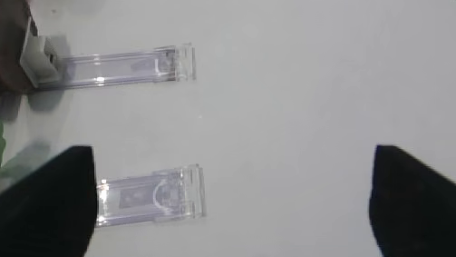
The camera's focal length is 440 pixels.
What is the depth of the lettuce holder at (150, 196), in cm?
31.3
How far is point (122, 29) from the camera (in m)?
0.41
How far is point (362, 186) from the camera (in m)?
0.32
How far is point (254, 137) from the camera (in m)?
0.34
